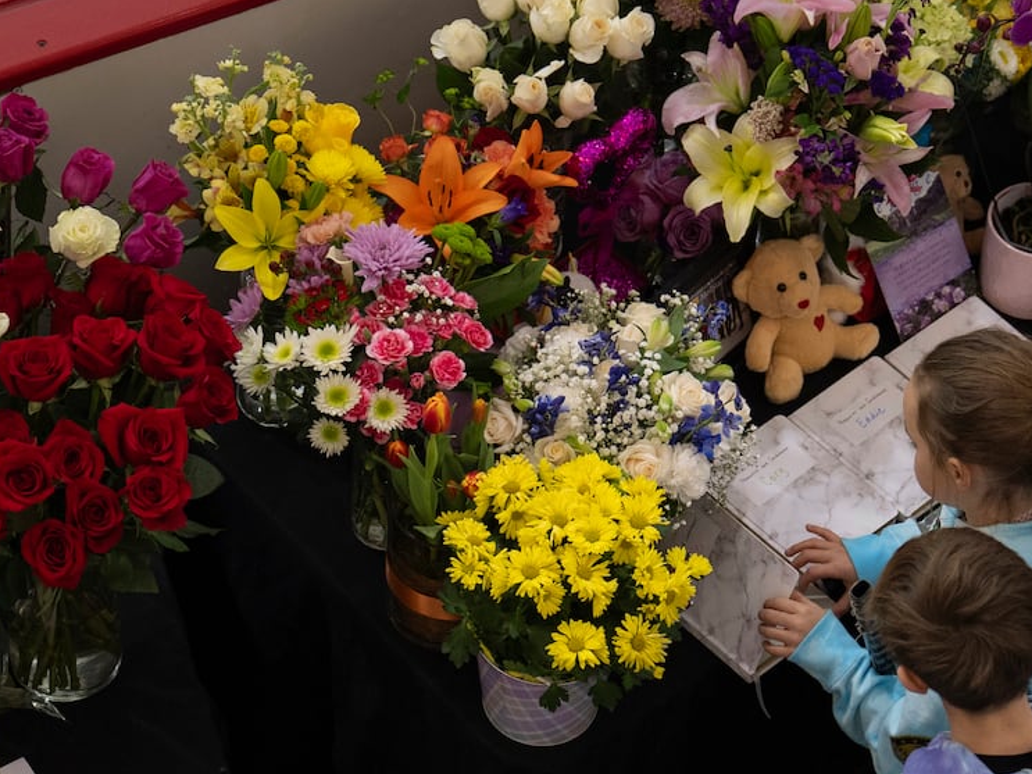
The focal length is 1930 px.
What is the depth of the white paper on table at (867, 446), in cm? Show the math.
Edges: (811, 399), (926, 501)
Physical size ≈ 19.5 cm
Size in the image = sqrt((926 - 811)^2 + (501 - 399)^2) = 154 px
Depth = focal length * physical size / size in the image = 1930 * 19.5 / 154 = 244.4 cm
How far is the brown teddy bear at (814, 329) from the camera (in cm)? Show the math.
Edges: (757, 248), (825, 366)
Physical size ≈ 17.2 cm
Size in the image = sqrt((825 - 757)^2 + (366 - 248)^2) = 136 px
Depth = focal length * physical size / size in the image = 1930 * 17.2 / 136 = 244.1 cm
